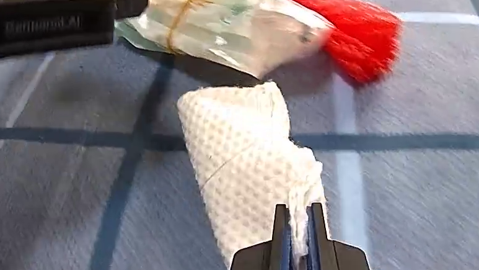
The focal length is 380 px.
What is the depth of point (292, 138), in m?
0.18
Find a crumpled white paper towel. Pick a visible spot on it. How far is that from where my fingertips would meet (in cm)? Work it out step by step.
Where the fingertips would meet: at (295, 227), depth ≈ 12.9 cm
Crumpled white paper towel: at (243, 161), depth ≈ 14.0 cm
Ahead = object depth - fingertip depth = 14.0 - 12.9 = 1.1 cm
Right of the fingertips ≈ -1.9 cm
Down from the fingertips ≈ -2.2 cm
Total distance = √(ahead² + right² + down²) = √(1.1² + (-1.9)² + (-2.2)²) = 3.1 cm
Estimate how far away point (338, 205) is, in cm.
15.3
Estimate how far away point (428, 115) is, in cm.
18.1
